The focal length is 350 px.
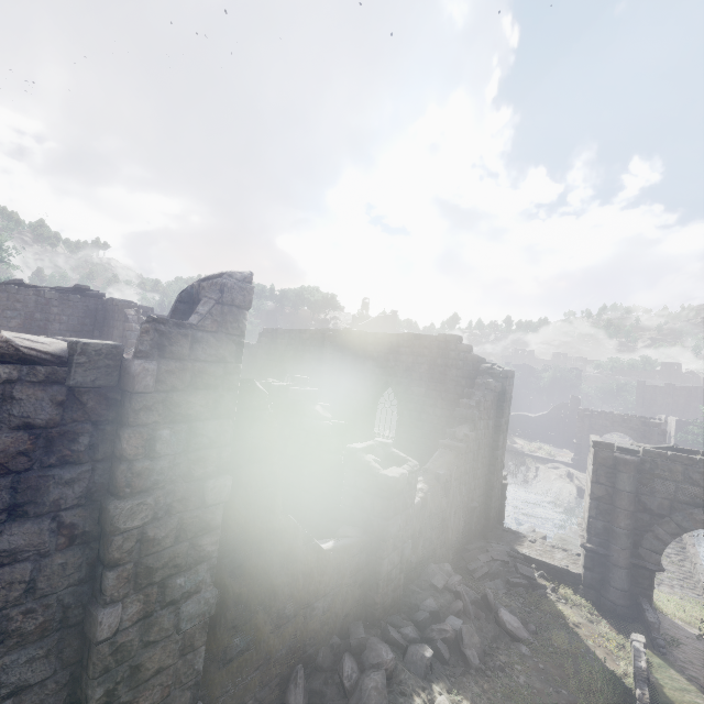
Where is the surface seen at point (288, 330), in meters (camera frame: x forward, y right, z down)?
(24.72, -4.44, -1.51)

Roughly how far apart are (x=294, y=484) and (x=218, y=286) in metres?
7.31

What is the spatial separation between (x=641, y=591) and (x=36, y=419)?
55.8 ft

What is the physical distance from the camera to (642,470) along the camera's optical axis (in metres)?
12.1

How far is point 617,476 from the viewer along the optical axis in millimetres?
12297

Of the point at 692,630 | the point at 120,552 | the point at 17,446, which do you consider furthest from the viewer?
the point at 692,630

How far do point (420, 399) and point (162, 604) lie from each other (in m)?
15.5

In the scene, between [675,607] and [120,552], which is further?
[675,607]

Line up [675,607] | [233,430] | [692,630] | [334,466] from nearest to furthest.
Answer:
[233,430]
[334,466]
[692,630]
[675,607]

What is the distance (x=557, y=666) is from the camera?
8.46m

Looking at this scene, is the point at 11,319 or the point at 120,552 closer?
the point at 120,552

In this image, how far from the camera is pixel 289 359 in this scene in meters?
24.4

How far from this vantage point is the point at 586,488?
46.3 feet

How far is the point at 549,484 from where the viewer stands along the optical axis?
34.2m

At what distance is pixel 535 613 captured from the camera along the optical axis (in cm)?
1073

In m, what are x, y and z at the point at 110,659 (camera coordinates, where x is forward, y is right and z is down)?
(3.61, -2.48, 3.15)

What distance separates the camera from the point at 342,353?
854 inches

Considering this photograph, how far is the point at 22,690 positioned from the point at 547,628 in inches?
468

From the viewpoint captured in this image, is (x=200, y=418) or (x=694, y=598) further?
(x=694, y=598)

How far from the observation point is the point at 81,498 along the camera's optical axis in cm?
358

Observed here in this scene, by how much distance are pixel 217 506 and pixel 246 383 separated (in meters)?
1.77

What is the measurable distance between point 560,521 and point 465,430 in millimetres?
21740

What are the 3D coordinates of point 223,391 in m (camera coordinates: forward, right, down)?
(4.48, -1.63, 0.50)
